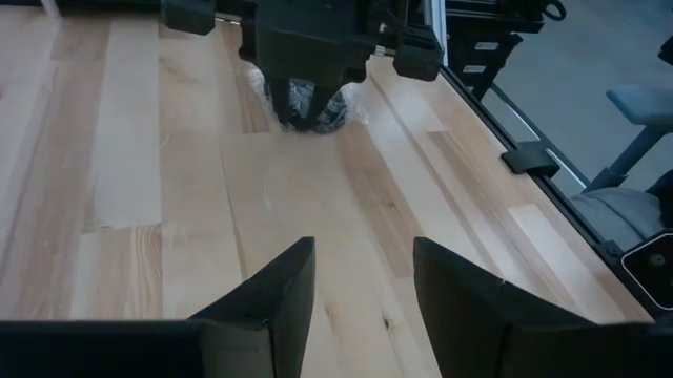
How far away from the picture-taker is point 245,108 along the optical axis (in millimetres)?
307

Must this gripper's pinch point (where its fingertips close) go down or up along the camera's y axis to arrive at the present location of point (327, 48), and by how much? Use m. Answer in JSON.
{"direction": "up", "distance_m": 0.089}

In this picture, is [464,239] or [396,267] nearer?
[396,267]

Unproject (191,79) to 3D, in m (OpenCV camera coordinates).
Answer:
(-0.138, -0.106, 0.319)

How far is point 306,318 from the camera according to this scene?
0.281 feet

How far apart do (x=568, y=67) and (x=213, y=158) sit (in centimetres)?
299.3

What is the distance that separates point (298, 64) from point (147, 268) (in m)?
0.14

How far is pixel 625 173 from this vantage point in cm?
77.6

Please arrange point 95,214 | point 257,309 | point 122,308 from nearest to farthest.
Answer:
point 257,309
point 122,308
point 95,214

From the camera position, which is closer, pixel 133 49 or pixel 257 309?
pixel 257 309

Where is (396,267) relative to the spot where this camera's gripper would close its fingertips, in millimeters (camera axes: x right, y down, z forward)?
(29, 32, 121)

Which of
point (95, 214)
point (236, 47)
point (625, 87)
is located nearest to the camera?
point (95, 214)

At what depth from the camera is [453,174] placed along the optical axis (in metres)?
0.30

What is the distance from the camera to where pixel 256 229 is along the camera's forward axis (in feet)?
0.75

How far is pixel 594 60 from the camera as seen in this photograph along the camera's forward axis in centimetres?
266.5

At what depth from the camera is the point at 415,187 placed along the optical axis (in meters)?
0.28

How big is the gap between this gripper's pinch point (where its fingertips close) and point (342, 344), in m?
0.11

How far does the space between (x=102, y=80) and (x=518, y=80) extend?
8.042 feet

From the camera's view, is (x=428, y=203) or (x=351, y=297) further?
(x=428, y=203)

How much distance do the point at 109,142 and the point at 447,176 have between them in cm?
27.2

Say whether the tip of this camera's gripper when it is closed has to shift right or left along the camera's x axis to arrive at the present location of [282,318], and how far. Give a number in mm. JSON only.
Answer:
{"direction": "left", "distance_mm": 20}

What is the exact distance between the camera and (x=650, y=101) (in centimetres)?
65.0

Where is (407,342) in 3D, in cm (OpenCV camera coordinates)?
(4.0, 8.8, 19.8)

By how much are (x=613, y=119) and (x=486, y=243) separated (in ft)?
8.21

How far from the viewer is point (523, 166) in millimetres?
321

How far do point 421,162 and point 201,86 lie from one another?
0.702 ft

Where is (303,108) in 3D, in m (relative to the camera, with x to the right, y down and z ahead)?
(-0.031, -0.072, 0.296)
